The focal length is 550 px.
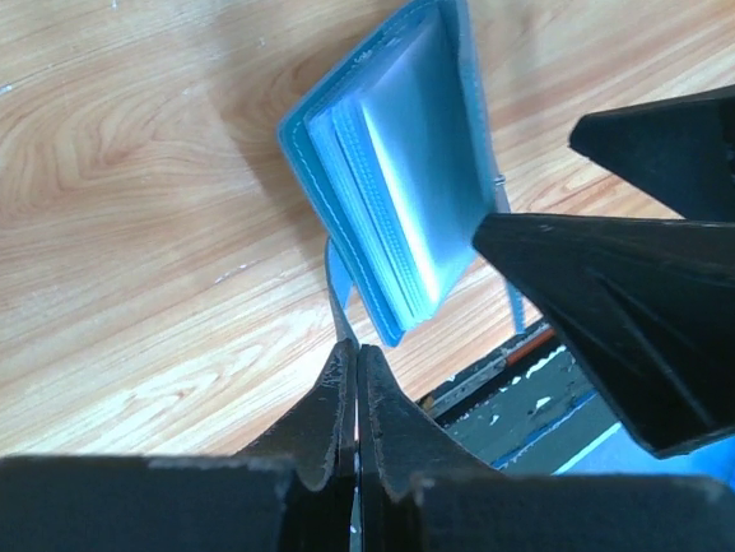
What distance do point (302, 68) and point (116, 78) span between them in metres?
0.058

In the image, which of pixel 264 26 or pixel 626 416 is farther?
pixel 264 26

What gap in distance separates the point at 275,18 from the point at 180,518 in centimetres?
16.9

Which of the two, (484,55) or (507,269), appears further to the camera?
(484,55)

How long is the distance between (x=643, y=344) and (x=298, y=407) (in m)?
0.095

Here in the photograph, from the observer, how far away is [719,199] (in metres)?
0.184

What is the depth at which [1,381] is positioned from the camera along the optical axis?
0.172 meters

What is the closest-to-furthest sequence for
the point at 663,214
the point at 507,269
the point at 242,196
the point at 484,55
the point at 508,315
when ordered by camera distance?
1. the point at 507,269
2. the point at 242,196
3. the point at 484,55
4. the point at 508,315
5. the point at 663,214

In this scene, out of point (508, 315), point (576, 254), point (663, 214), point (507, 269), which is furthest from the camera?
point (663, 214)

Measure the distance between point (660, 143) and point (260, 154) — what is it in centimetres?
13.4

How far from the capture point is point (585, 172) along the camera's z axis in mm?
282

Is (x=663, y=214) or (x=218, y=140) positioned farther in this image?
(x=663, y=214)

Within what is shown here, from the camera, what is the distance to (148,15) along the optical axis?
0.153 meters

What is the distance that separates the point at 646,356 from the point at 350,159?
0.323 feet

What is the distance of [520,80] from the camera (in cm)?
23.4

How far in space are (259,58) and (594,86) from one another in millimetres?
165

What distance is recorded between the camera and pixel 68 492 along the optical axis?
0.032m

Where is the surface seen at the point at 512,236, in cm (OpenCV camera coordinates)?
(4.0, -1.1, 15.2)

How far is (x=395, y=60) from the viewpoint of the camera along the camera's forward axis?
169 millimetres

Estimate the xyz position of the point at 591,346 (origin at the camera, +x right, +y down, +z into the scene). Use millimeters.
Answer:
(64, 20, 156)

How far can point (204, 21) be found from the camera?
0.161 meters

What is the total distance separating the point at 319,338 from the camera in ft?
0.765

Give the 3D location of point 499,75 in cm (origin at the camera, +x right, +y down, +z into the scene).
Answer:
(5.4, -8.2, 22.7)
